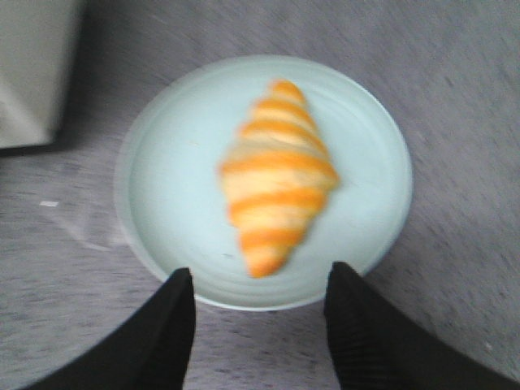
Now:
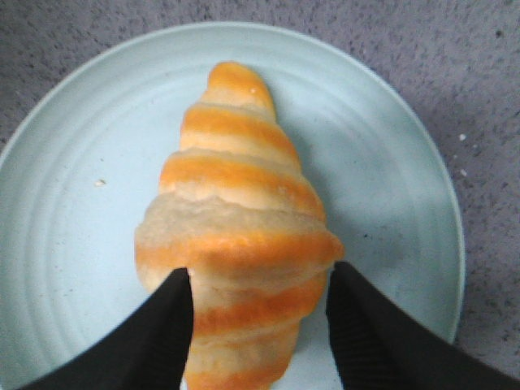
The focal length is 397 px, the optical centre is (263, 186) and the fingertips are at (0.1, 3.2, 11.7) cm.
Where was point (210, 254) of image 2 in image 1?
[268, 162]
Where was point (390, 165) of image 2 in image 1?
[372, 145]
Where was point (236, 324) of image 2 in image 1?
[276, 202]
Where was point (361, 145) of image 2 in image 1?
[356, 133]
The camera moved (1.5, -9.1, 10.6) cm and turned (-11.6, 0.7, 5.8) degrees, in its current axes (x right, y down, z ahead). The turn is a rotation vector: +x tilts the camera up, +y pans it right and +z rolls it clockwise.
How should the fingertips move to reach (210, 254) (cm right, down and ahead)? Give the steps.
In image 1: (268, 162)
Lens distortion: small
Corrected for the turn = (268, 162) rotated by (11.6, -0.7, -5.8) degrees = (257, 79)
Parallax in y = 79 - 254 = -175 px
Pixels from centre = 79 - 186 = -107 px
Depth = (focal length * move down - pixels from centre * move ahead) / parallax = (397 * (-9.1) - (-107) * 10.6) / (-175) = (-3612.7 - (-1134.2)) / (-175) = -2478.5 / (-175) = 14.2 cm
Right of the camera = (x - centre x) * depth / focal length = (210 - 263) * 14.2 / 397 = -1.9 cm
Down from the camera = (y - centre y) * depth / focal length = (254 - 186) * 14.2 / 397 = 2.4 cm
From the fingertips = (right, down, depth) - fingertips = (-1.9, 2.4, 14.2) - (0.1, 3.2, 11.7) = (-2.0, -0.8, 2.5) cm
Between the fingers? no
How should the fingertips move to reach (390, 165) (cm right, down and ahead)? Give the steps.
In image 1: (372, 145)
Lens distortion: small
Corrected for the turn = (372, 145) rotated by (11.6, -0.7, -5.8) degrees = (363, 50)
Parallax in y = 50 - 165 = -115 px
Pixels from centre = 50 - 186 = -136 px
Depth = (focal length * move down - pixels from centre * move ahead) / parallax = (397 * (-9.1) - (-136) * 10.6) / (-115) = (-3612.7 - (-1441.6)) / (-115) = -2171.1 / (-115) = 18.9 cm
Right of the camera = (x - centre x) * depth / focal length = (390 - 263) * 18.9 / 397 = 6.0 cm
Down from the camera = (y - centre y) * depth / focal length = (165 - 186) * 18.9 / 397 = -1.0 cm
From the fingertips = (right, down, depth) - fingertips = (6.0, -1.0, 18.9) - (0.1, 3.2, 11.7) = (5.9, -4.2, 7.2) cm
Between the fingers? no
